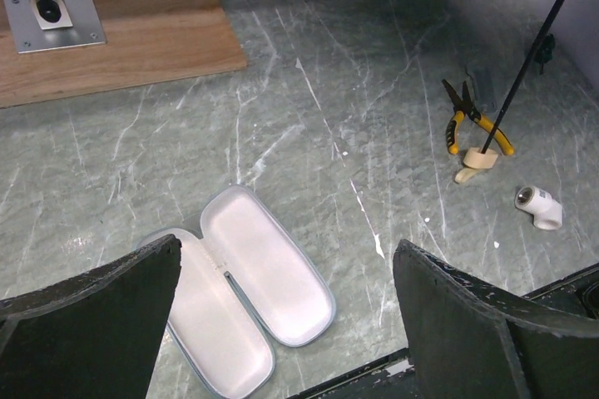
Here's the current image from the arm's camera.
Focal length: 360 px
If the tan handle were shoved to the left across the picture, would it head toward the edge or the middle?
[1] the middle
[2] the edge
1

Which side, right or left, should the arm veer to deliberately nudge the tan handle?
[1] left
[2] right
2

